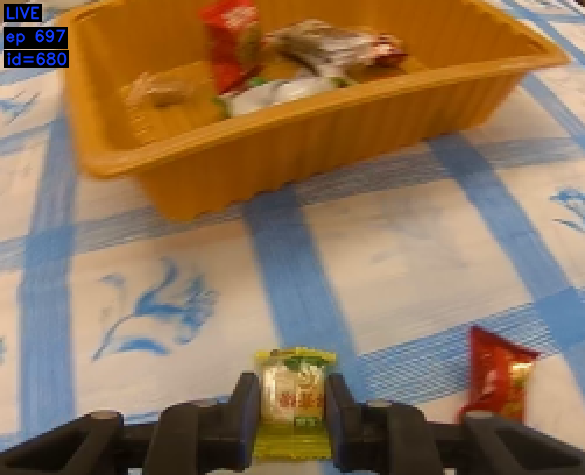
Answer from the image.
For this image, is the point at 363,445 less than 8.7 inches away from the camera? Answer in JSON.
{"result": true}
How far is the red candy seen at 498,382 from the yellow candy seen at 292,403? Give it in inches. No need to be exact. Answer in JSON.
{"result_in": 3}
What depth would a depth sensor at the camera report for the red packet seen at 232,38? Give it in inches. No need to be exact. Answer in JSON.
{"result_in": 11}
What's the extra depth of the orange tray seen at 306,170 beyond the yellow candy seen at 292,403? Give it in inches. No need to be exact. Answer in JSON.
{"result_in": 4}
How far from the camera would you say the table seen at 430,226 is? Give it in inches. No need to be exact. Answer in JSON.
{"result_in": 9}
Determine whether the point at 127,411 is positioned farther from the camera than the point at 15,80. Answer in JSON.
{"result": false}
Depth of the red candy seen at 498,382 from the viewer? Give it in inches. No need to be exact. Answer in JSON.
{"result_in": 6}
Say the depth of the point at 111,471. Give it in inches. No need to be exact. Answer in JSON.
{"result_in": 3}
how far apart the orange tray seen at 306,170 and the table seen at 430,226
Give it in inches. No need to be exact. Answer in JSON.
{"result_in": 3}
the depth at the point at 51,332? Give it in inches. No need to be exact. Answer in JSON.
{"result_in": 7}
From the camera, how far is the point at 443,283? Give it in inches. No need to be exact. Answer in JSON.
{"result_in": 8}
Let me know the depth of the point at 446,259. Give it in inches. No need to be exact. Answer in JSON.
{"result_in": 8}
